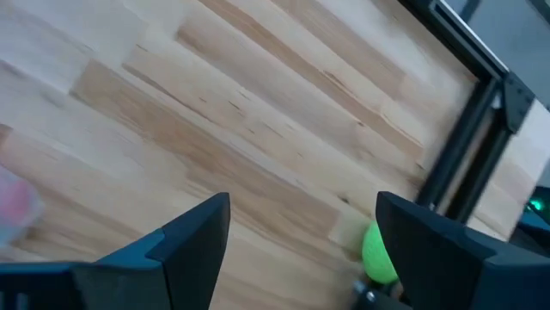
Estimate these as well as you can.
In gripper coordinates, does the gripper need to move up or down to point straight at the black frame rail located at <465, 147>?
down

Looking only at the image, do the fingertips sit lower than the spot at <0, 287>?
no

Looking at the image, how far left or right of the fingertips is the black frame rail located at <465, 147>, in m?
right by 0.233

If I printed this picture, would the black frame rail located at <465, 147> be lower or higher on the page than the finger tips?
higher

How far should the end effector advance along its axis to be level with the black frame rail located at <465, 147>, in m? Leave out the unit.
0.247

